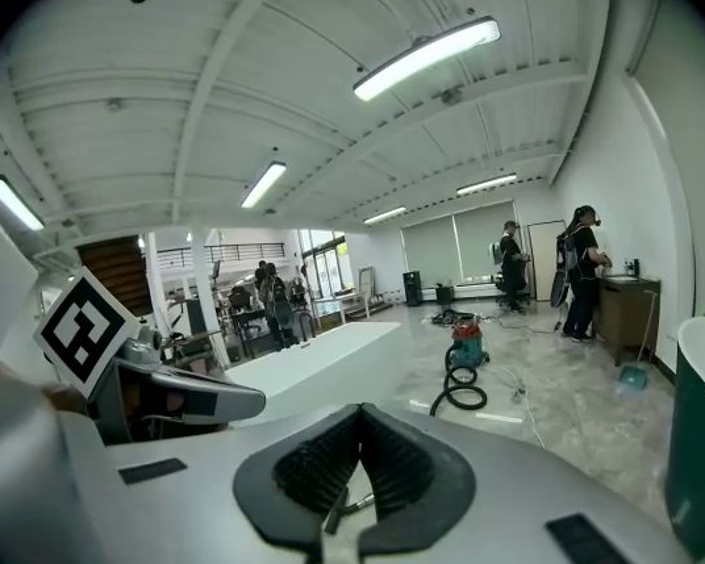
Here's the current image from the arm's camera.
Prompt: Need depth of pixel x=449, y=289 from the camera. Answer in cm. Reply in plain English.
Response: From where the picture was taken, pixel x=449, y=289 is about 535.5 centimeters away.

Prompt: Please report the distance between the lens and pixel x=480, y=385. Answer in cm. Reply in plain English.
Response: From the lens, pixel x=480, y=385 is about 144.7 centimeters away.

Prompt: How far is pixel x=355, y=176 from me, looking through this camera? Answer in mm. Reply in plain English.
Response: From where the picture was taken, pixel x=355, y=176 is about 3602 millimeters away.

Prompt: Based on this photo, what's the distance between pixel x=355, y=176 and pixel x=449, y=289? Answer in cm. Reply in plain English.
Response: Taking depth into account, pixel x=355, y=176 and pixel x=449, y=289 are 388.4 centimeters apart.

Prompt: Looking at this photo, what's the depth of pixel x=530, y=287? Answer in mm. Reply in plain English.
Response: In camera coordinates, pixel x=530, y=287 has a depth of 3883 millimeters.

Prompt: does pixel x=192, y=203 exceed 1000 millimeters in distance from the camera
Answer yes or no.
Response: Yes.

